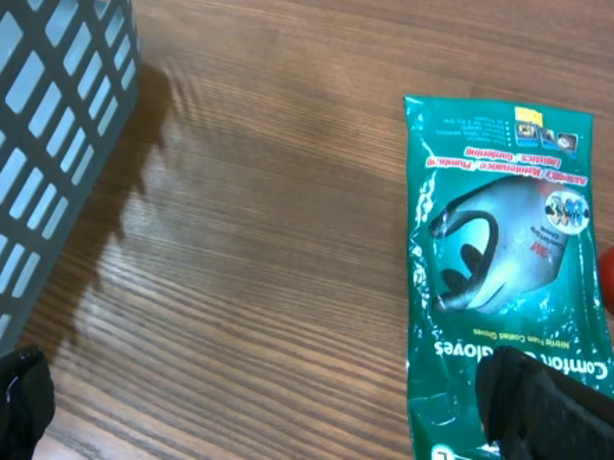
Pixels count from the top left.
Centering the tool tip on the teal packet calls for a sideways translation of 15.3 centimetres right.
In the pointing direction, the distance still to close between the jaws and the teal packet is 17.9 centimetres.
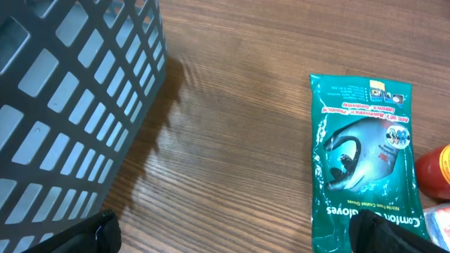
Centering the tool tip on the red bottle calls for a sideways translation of 22.7 centimetres right.
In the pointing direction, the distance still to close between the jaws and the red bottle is 15.0 centimetres.
